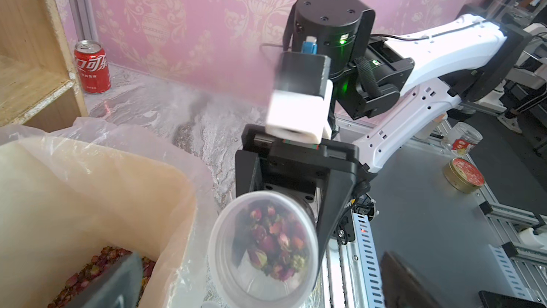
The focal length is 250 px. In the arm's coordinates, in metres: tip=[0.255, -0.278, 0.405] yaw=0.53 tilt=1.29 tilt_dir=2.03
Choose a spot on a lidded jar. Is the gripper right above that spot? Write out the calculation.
Lidded jar: pixel (262, 247)
Spot straight below the gripper: (242, 294)
Error right in the picture ≈ 0.008 m
Error up in the picture ≈ 0.017 m
Picture right, in the arm's axes = (cos(yaw), sin(yaw)) = (cos(0.53), sin(0.53)) = (0.863, 0.506)
Picture up, in the arm's axes = (-sin(yaw), cos(yaw)) = (-0.506, 0.863)
Move = error right * picture right + error up * picture up = 0.008 * (0.863, 0.506) + 0.017 * (-0.506, 0.863) = (-0.002, 0.019) m
New position = tip + move = (0.255, -0.278) + (-0.002, 0.019) = (0.253, -0.259) m
Distance to move = sqrt((-0.002)^2 + 0.019^2) = 0.019 m
Lined up (within 0.02 m)? 0.019 < 0.02, so yes
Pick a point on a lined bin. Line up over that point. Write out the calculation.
Lined bin: pixel (177, 182)
Spot straight below the gripper: (242, 294)
Error right in the picture ≈ -0.055 m
Error up in the picture ≈ 0.117 m
Picture right, in the arm's axes = (cos(yaw), sin(yaw)) = (cos(0.53), sin(0.53)) = (0.863, 0.506)
Picture up, in the arm's axes = (-sin(yaw), cos(yaw)) = (-0.506, 0.863)
Move = error right * picture right + error up * picture up = -0.055 * (0.863, 0.506) + 0.117 * (-0.506, 0.863) = (-0.107, 0.073) m
New position = tip + move = (0.255, -0.278) + (-0.107, 0.073) = (0.148, -0.205) m
Distance to move = sqrt((-0.107)^2 + 0.073^2) = 0.130 m
Lined up already (within 0.02 m)? 0.130 >= 0.02, so no
